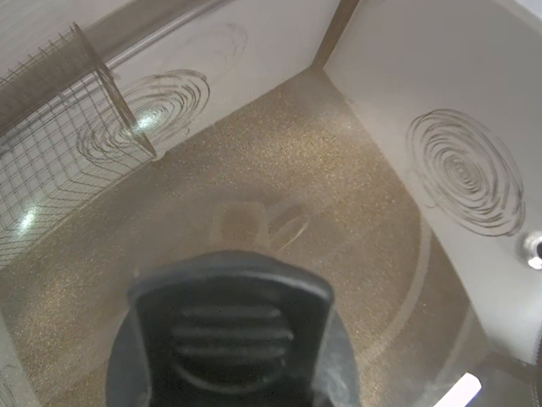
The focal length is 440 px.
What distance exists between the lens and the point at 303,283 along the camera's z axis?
0.091 meters

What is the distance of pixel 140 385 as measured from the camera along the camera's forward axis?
90mm

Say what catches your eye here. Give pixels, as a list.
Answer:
- pot lid [218, 35]

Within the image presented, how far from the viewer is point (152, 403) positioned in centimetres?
8.8

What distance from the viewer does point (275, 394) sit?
0.091 m

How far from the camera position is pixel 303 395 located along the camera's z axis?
9.2 centimetres
